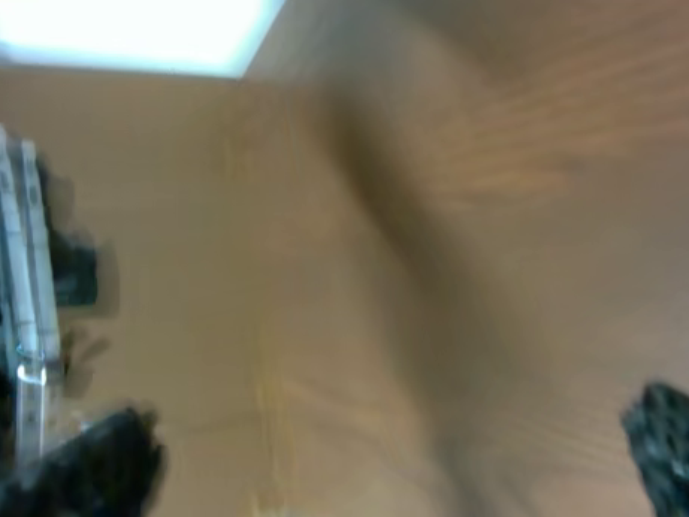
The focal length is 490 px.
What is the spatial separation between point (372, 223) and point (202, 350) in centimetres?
49.4

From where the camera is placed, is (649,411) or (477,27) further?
(477,27)

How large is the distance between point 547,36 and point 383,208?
0.223 m

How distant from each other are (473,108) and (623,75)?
0.115 m

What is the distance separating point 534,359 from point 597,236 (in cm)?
9.8

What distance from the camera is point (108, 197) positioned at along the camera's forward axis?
2.664ft

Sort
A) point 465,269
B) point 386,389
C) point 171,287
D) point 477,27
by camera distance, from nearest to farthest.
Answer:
point 477,27 → point 465,269 → point 386,389 → point 171,287

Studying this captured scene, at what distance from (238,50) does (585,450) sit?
76.9 centimetres

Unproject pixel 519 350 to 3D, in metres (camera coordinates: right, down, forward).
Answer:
(0.122, 0.064, 0.331)

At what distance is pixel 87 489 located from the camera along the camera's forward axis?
81 mm

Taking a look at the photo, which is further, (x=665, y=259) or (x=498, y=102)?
(x=498, y=102)

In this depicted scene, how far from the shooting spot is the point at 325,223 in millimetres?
589

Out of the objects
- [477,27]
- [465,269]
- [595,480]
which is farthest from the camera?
[465,269]

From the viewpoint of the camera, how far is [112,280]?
80.7cm

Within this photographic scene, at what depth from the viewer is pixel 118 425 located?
90 millimetres

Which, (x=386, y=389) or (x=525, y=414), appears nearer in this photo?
(x=525, y=414)

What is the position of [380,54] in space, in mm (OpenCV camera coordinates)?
(33, -185, 437)

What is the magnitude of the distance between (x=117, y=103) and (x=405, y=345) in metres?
0.667

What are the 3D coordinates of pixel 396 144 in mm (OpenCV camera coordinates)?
(48, -102, 433)

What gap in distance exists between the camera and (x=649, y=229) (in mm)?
239

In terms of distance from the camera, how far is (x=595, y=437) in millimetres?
284

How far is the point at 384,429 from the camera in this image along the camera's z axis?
1.713ft

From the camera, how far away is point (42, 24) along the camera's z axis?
0.700 meters
